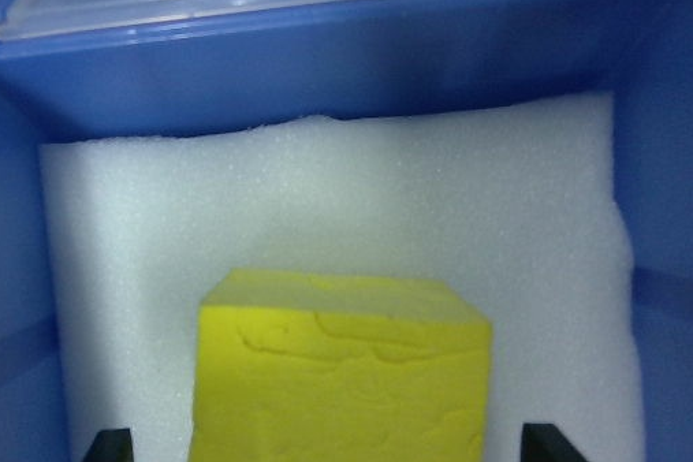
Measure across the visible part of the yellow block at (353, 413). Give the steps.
True size: about 5.8 cm
Edges: (195, 403), (484, 422)
Size in the image = sqrt((484 - 195)^2 + (422 - 403)^2) = 290 px
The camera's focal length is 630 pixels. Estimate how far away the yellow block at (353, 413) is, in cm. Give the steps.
Distance from the camera = focal length * true size / size in the image = 630 * 5.8 / 290 = 12.6 cm
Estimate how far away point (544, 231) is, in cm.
18.4
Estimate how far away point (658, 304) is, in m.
0.172
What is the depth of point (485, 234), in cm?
18.6
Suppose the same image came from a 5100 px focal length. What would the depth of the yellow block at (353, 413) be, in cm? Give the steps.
Distance from the camera = focal length * true size / size in the image = 5100 * 5.8 / 290 = 102.0 cm
